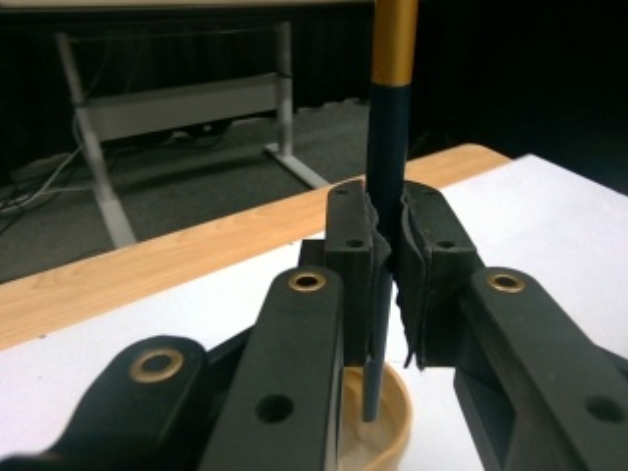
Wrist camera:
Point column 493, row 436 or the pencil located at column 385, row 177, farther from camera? That would be the pencil located at column 385, row 177.
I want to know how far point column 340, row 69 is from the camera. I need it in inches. Somewhere near 95.3in.
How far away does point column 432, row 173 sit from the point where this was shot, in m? Close to 0.559m.
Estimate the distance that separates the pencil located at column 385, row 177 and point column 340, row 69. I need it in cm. ~251.7cm
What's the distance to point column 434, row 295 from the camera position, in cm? 7.8cm from the camera.
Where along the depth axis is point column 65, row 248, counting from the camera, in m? Maybe 1.474m.
